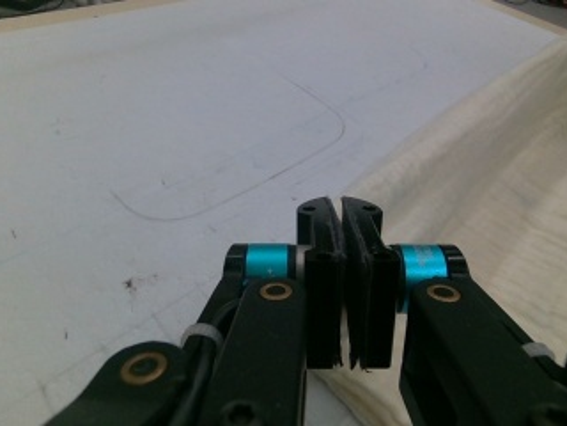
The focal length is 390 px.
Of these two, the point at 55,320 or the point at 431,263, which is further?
the point at 55,320

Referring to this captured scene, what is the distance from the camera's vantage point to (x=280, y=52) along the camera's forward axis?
306 millimetres

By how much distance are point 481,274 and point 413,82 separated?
179 mm

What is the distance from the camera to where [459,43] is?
0.360 meters

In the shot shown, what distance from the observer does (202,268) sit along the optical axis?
0.533 feet

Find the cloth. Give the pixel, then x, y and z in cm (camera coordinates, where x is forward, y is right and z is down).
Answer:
(534, 205), at (21.0, 14.1, -0.4)

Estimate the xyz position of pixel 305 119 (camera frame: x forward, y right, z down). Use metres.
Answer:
(0.245, 0.014, -0.059)

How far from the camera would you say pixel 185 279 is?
0.519ft

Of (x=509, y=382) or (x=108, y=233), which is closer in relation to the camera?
(x=509, y=382)

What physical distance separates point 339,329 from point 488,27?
0.439m

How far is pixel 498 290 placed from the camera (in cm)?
16.9

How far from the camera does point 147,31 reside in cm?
30.8

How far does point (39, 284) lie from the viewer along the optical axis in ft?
0.496

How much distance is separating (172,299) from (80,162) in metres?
0.096

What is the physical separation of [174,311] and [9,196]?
0.100m

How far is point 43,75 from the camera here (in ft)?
0.820

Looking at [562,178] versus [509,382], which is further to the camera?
[562,178]

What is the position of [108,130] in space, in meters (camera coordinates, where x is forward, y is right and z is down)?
(0.219, -0.098, -0.046)
